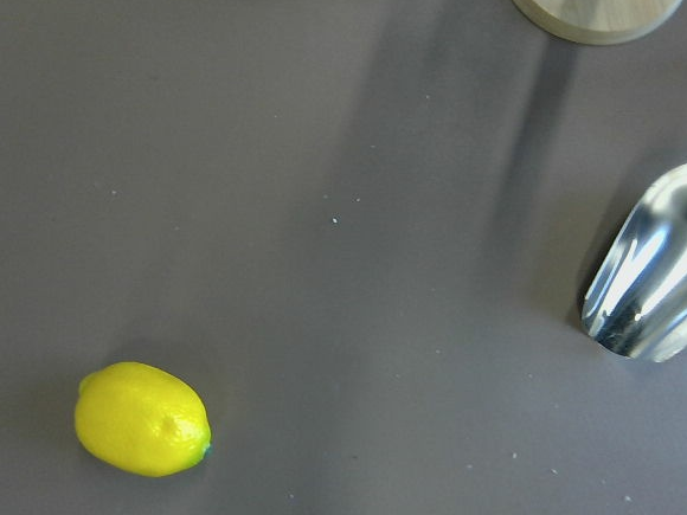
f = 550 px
### Does point 512,4 lie beyond 20 cm of the camera?
Yes.

### Does point 13,81 lie beyond 18 cm of the camera?
Yes.

### Does point 108,471 lie beyond 80 cm of the camera?
No.

### Does point 190,436 lie beyond 45 cm of the camera?
No.

### Does point 186,288 lie beyond 80 cm of the camera?
No.

### Does point 482,496 lie beyond 20 cm of the camera?
Yes.

